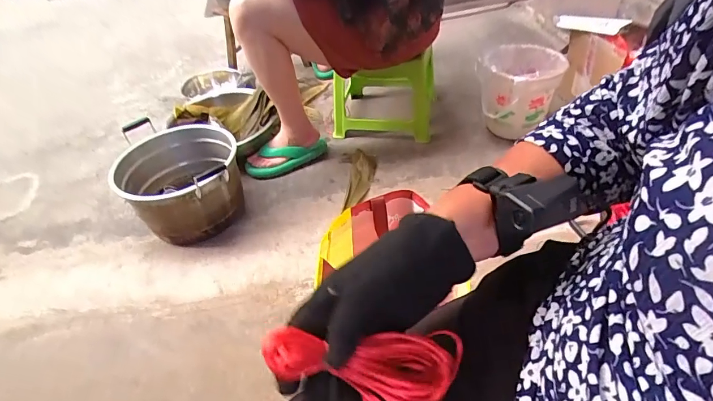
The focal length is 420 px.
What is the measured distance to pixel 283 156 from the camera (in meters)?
1.30

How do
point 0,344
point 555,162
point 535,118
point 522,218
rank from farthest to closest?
point 535,118 → point 0,344 → point 555,162 → point 522,218

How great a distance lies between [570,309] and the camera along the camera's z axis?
279mm

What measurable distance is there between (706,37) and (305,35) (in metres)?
1.01

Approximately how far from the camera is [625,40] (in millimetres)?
1109

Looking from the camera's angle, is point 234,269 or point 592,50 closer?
point 234,269

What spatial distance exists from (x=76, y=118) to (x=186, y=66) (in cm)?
51.5

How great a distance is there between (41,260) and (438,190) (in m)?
1.10

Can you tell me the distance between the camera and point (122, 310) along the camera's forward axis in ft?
3.14

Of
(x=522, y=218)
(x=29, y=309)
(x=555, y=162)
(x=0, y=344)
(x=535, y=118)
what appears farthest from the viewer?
(x=535, y=118)

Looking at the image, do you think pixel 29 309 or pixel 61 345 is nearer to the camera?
pixel 61 345

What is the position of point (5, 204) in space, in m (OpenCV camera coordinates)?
(-1.121, 0.014, 1.335)

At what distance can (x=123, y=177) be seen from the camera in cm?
113.7

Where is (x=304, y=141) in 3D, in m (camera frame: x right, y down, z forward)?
(-0.161, -0.184, 1.295)

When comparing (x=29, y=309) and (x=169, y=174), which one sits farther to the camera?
(x=169, y=174)

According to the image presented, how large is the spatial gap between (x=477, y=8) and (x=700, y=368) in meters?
1.71

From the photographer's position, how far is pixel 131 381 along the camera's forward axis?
0.82m

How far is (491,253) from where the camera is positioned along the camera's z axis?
0.33 meters

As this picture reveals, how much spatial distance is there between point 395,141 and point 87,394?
999mm

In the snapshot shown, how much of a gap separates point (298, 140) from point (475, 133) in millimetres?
573

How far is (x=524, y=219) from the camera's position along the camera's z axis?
27.3 centimetres

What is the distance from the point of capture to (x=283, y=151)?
129.8 cm

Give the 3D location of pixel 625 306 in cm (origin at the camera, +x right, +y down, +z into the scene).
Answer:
(14.9, 5.9, 23.1)
